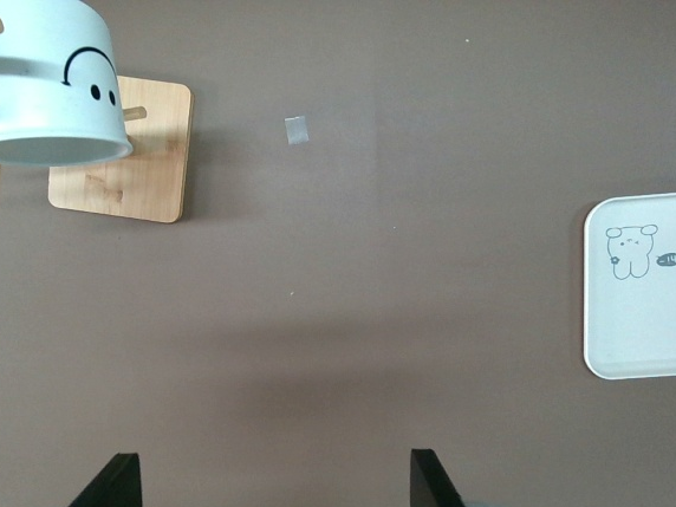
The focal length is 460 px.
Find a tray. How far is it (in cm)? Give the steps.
Location: (632, 233)
Edge pixels: (632, 196), (632, 377)
Apparent span = 377 - 196 = 181 px
Actual span ≈ 21.8 cm
Distance from the camera = focal length * actual span / apparent span = 460 * 21.8 / 181 = 55.4 cm
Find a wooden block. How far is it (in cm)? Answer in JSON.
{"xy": [142, 186], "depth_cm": 54.3}
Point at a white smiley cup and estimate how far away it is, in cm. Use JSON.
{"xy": [39, 82], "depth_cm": 26.2}
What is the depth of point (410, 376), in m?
0.57
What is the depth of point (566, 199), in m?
0.54
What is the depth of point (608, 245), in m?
0.54
